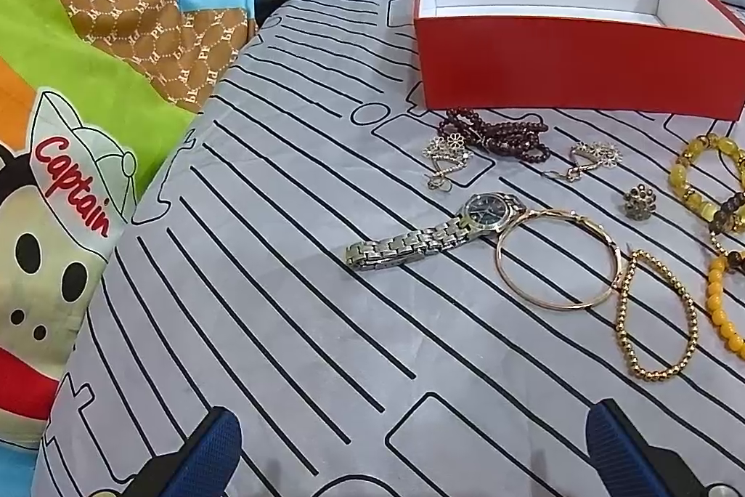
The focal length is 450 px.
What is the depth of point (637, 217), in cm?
21.1
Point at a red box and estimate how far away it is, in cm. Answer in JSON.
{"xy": [512, 24], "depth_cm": 21.6}
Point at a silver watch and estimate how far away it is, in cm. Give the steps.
Position in the image: (483, 213)
Opposite edges: (344, 261), (521, 202)
Span in pixels = √((521 - 344)² + (261 - 202)²) = 187 px
Physical span ≈ 9.2 cm
Distance = focal length × physical span / span in pixels = 450 × 9.2 / 187 = 22.1 cm
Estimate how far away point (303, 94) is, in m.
0.305
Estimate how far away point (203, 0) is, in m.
0.405
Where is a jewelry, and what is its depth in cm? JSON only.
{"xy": [637, 256], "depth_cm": 19.7}
